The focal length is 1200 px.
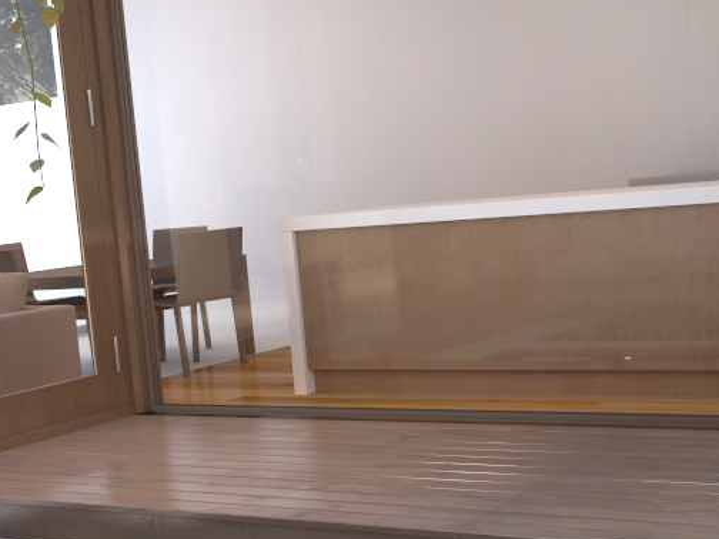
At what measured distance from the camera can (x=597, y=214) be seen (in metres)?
3.86

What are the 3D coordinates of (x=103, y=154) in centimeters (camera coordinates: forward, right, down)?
(514, -100, -46)

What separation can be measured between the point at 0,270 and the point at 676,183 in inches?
100

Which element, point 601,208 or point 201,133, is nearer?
point 601,208

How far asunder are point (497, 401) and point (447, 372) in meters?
0.23

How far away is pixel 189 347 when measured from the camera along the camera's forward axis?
200 inches

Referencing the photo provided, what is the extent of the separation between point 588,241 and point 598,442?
0.68 metres

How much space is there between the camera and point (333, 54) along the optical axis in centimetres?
447

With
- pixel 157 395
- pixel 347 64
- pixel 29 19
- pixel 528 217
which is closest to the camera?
pixel 528 217

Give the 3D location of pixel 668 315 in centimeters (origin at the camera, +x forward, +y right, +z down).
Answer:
(374, 99, 15)

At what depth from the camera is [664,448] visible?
346 cm

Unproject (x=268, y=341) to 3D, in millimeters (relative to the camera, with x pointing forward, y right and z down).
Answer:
(4821, -328, 280)

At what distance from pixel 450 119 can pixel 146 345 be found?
1.76 meters

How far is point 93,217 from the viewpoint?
5100mm

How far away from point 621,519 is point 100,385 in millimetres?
2804

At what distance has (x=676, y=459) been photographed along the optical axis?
10.9 ft

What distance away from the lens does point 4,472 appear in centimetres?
436

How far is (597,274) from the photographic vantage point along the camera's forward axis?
389cm

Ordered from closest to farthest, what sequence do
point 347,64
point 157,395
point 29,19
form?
point 347,64
point 29,19
point 157,395

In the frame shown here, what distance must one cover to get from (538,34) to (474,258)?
80 centimetres

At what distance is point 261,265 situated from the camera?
15.7 ft

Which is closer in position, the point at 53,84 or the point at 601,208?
the point at 601,208

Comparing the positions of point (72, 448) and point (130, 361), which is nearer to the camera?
point (72, 448)
